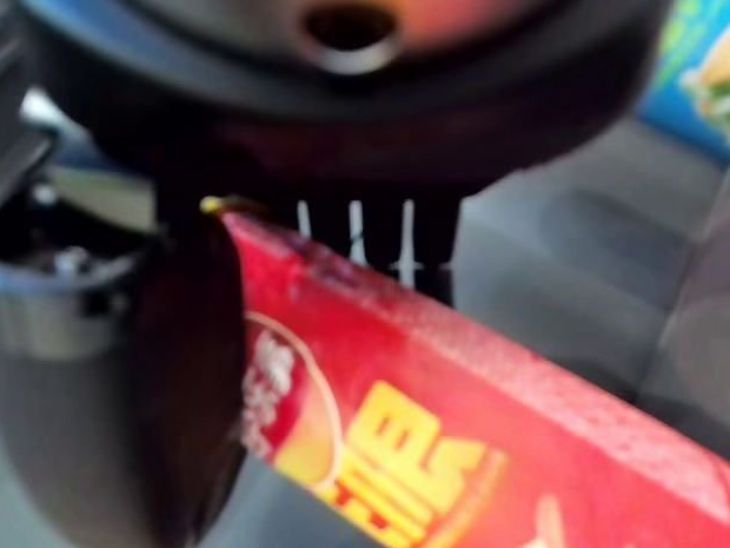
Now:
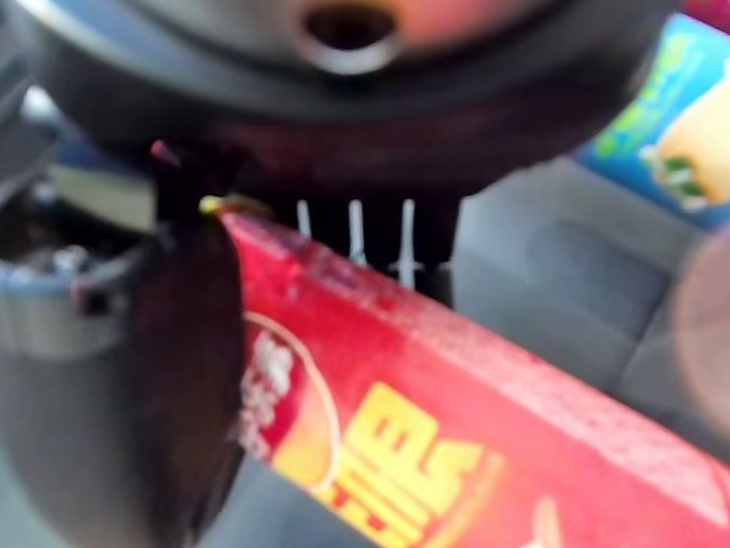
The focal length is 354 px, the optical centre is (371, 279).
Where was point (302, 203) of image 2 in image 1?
on the gripper
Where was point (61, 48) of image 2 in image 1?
on the gripper
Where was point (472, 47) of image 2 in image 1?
on the gripper
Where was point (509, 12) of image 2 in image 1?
on the gripper
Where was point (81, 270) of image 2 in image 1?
on the gripper
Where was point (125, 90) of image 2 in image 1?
on the gripper
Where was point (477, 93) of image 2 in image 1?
on the gripper
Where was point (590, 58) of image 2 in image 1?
on the gripper
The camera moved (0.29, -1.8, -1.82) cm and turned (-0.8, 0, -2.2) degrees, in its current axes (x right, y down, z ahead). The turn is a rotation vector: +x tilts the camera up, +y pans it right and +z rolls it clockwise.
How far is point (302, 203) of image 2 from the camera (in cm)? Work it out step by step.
In image 1: it moves with the camera, so can't triangulate
Estimated depth ≈ 11.1 cm
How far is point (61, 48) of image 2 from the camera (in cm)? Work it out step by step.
In image 1: it moves with the camera, so can't triangulate
Estimated depth ≈ 4.3 cm
